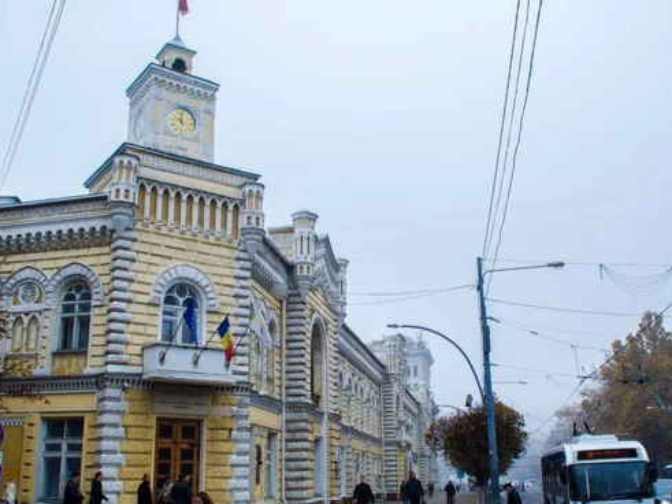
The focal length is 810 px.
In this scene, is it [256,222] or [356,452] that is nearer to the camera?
[256,222]

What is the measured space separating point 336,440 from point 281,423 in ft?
22.2

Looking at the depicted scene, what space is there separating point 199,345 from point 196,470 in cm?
390

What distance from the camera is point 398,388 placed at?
68.4m

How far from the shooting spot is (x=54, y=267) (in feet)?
87.3

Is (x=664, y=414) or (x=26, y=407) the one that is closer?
(x=26, y=407)

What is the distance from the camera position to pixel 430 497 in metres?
71.1

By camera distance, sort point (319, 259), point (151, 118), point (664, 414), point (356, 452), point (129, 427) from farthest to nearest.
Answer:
1. point (664, 414)
2. point (356, 452)
3. point (319, 259)
4. point (151, 118)
5. point (129, 427)

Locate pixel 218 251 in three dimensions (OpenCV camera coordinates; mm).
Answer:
(-3987, -23, 27521)

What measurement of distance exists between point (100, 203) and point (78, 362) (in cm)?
512

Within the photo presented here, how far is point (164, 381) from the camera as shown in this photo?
25010 mm

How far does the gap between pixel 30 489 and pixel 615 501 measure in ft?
55.3

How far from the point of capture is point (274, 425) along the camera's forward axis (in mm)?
31010

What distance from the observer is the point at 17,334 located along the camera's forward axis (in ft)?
86.9

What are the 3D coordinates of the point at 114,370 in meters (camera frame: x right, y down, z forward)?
(-6.70, 3.58, 24.60)

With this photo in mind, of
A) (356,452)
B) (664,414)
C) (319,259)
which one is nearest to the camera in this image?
(319,259)

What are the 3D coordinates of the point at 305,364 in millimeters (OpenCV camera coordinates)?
(-1240, 4651, 33399)

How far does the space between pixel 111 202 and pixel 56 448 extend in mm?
7800

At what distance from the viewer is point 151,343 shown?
25393 mm

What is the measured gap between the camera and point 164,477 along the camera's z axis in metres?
25.0

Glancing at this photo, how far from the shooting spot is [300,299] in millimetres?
33809

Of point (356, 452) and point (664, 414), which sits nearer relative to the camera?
point (356, 452)

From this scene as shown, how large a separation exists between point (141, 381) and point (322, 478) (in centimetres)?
1292
